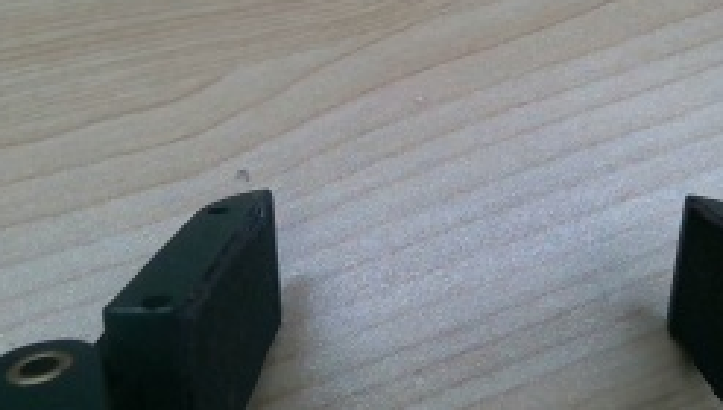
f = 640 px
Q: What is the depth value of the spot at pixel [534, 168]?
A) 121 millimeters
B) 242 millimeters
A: A)
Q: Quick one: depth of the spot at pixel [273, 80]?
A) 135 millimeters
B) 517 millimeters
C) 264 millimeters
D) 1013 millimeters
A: A)
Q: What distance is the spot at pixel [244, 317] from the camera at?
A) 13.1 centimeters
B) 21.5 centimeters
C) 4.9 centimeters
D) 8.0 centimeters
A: D)
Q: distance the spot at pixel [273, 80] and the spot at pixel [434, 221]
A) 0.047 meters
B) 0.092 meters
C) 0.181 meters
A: A)
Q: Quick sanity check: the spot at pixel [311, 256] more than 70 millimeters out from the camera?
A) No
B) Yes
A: B)
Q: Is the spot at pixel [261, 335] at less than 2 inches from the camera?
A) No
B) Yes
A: A)
